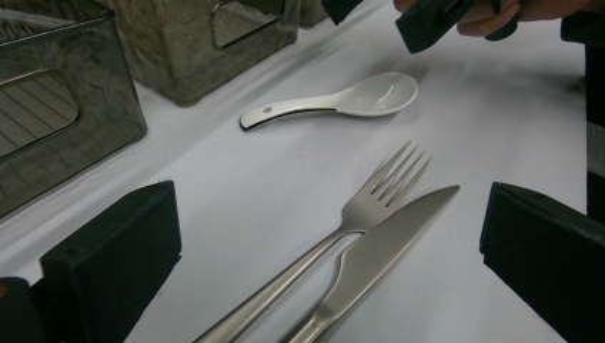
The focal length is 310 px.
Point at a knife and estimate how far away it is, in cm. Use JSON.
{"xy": [370, 255], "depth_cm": 15.9}
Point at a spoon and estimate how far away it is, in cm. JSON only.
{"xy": [381, 95], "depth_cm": 24.1}
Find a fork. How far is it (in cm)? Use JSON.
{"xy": [378, 199], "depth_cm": 18.5}
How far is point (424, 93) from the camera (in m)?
0.271
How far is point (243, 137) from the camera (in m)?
0.212
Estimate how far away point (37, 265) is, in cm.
14.3
